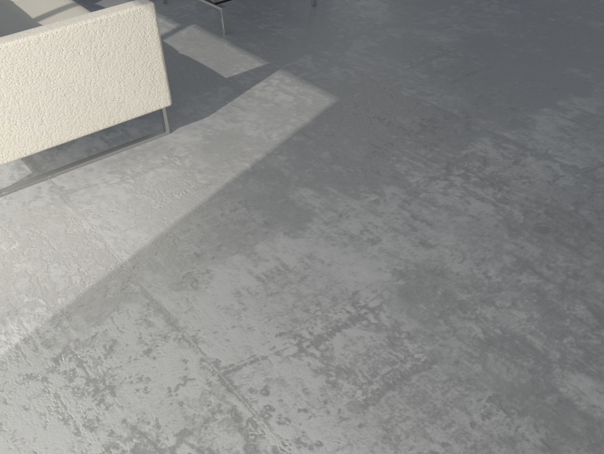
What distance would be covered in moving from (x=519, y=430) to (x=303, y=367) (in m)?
0.58

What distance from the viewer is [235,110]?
128 inches

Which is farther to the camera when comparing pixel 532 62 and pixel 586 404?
pixel 532 62

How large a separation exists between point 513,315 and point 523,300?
0.08m

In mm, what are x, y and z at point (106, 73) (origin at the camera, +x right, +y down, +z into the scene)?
(-761, -598, 2732)

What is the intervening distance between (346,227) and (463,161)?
0.62 meters

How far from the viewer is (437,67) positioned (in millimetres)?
3503

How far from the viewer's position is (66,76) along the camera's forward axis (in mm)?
2642

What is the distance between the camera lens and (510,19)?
3958 millimetres

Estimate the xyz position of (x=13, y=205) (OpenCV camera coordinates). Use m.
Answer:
(-1.12, -0.08, 2.70)

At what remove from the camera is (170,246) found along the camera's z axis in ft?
7.97

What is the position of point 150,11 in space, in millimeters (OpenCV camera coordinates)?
(-588, -833, 2730)

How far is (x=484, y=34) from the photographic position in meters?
3.81

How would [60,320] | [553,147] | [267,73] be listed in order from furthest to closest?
[267,73]
[553,147]
[60,320]

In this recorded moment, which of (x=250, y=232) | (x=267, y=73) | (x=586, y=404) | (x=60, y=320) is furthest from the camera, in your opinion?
(x=267, y=73)

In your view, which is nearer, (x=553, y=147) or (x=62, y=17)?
(x=553, y=147)

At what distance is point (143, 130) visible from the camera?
3.14m

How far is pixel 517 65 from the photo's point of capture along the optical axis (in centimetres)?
347

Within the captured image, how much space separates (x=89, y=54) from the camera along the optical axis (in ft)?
8.73

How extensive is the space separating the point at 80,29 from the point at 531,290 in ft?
5.98

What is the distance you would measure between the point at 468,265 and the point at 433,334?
0.34m

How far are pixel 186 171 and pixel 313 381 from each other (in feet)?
4.03

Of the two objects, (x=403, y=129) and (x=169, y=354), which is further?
(x=403, y=129)
